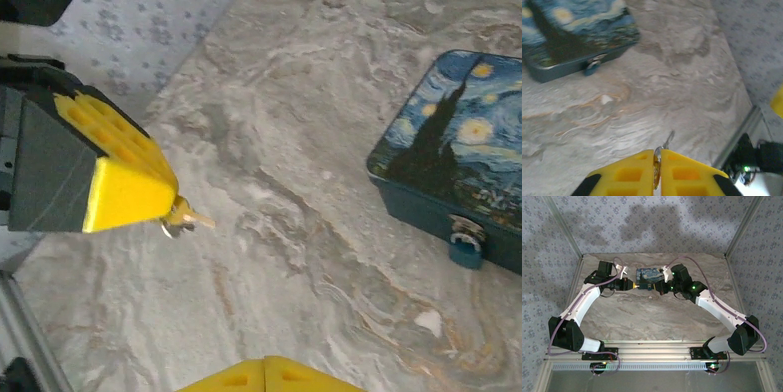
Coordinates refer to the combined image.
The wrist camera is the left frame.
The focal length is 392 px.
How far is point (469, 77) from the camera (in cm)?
29.6
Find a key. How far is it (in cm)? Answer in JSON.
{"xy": [184, 221], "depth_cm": 19.0}
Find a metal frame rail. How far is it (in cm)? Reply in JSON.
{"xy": [24, 325], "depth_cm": 54.1}
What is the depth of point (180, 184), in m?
0.512
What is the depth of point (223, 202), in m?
0.464
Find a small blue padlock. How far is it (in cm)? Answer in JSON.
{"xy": [465, 246], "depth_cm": 29.1}
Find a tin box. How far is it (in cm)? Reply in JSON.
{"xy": [499, 160], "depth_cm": 26.0}
